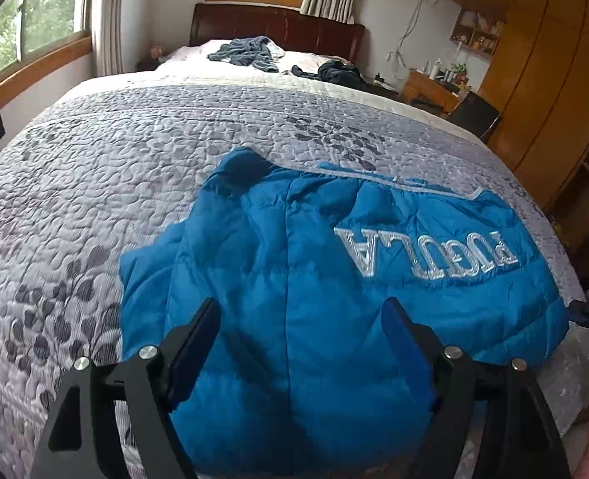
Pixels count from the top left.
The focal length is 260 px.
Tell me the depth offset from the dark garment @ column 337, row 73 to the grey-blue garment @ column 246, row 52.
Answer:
1044mm
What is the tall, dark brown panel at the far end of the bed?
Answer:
The bed's headboard.
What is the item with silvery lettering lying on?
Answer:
It is lying on the grey patterned bedspread on the bed.
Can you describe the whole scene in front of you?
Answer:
I see a bedroom with a large bed under a grey patterned cover, and a blue padded garment with silvery letters spread out near my grippers. More clothes lie at the far end of the bed by a dark headboard. There is a window on the left, and a desk and brown wooden cabinets on the right.
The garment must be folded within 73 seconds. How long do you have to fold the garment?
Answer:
I have 73 seconds to fold it.
